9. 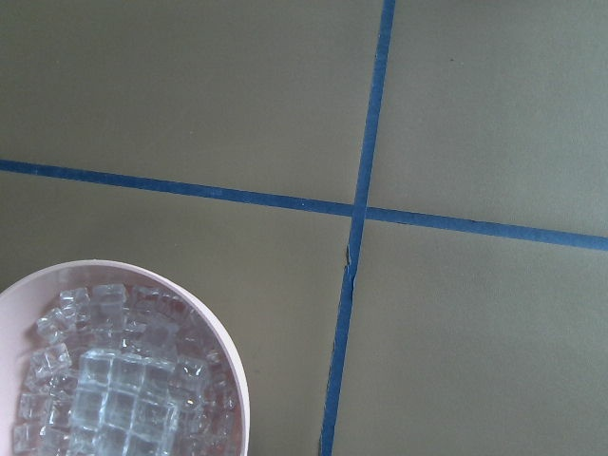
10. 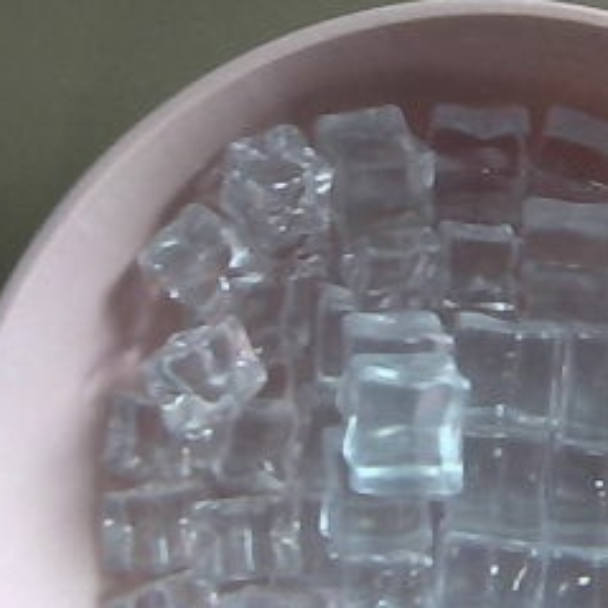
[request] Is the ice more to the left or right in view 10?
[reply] right
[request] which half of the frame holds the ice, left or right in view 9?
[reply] left
